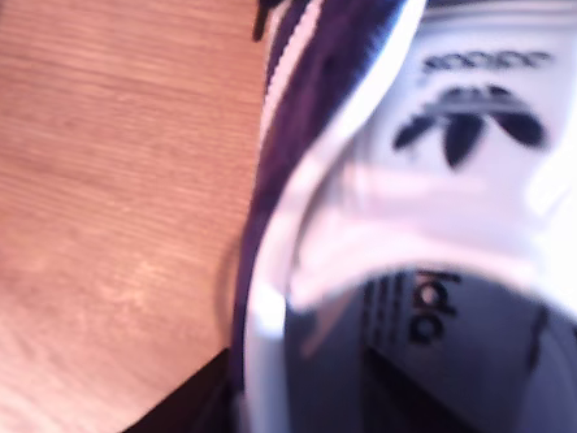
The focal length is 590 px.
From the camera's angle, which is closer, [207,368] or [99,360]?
[207,368]

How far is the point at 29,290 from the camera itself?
18.4 cm

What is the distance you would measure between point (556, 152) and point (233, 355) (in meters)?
0.072

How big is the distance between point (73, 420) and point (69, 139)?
0.087m

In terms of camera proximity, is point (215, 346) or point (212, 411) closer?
point (212, 411)

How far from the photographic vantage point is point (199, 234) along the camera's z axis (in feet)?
0.580

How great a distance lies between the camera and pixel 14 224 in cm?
18.3

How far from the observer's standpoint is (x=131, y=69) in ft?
0.583

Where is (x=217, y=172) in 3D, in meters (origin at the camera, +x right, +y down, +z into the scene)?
(-0.021, -0.013, 0.176)

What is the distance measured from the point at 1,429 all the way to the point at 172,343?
63mm

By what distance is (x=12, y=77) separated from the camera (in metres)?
0.182

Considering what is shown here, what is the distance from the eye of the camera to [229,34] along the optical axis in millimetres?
174

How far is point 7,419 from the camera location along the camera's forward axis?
7.32 inches

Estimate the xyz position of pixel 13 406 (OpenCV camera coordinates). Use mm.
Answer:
(-87, 60, 185)

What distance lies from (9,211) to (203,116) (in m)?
0.067

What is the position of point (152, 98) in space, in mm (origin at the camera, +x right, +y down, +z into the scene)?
(-40, -35, 177)

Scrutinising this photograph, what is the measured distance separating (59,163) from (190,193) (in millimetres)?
42

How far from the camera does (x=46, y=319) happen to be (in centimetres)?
18.3

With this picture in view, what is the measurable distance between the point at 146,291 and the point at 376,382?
9.1 cm

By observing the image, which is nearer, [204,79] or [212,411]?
[212,411]

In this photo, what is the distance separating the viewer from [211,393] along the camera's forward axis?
105 mm
